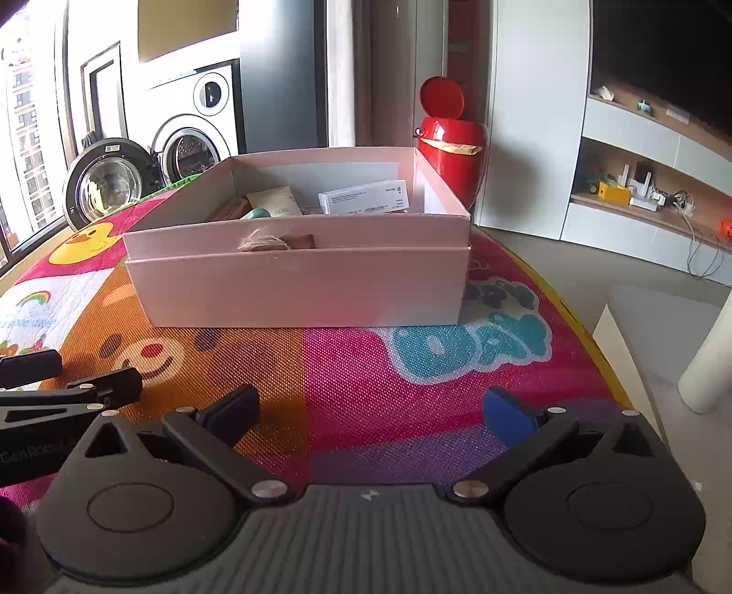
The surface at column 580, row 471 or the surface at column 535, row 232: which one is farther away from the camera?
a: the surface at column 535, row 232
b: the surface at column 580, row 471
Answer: a
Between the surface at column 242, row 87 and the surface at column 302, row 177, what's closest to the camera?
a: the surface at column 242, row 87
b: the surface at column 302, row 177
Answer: b
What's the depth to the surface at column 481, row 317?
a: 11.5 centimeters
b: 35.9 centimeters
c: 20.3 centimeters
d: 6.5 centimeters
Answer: c
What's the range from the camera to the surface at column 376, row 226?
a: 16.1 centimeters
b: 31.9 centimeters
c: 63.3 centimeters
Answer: a
